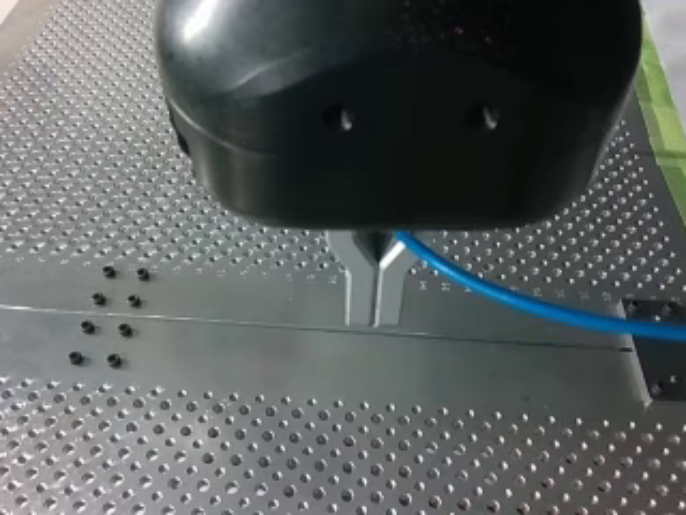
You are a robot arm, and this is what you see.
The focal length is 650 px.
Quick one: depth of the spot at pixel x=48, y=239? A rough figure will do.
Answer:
23 inches
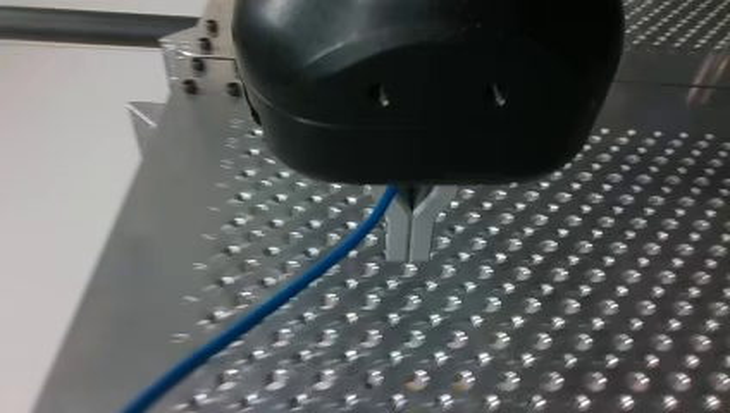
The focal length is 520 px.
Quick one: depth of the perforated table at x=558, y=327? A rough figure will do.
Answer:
10 inches
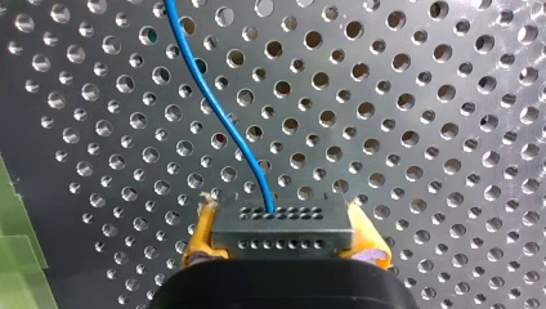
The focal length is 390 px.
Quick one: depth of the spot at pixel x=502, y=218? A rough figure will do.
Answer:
9 inches
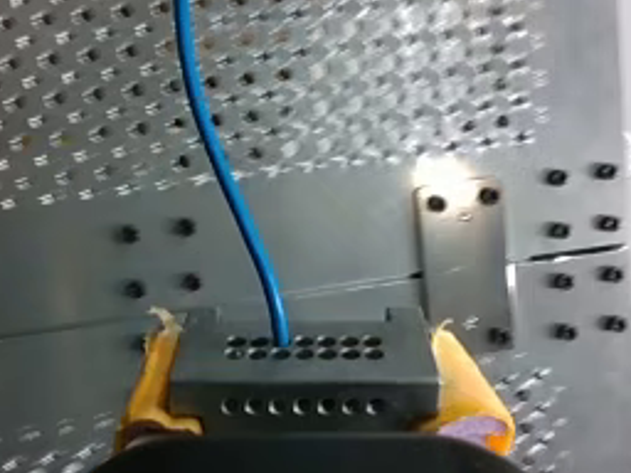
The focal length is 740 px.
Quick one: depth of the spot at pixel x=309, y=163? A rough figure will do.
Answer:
16 inches
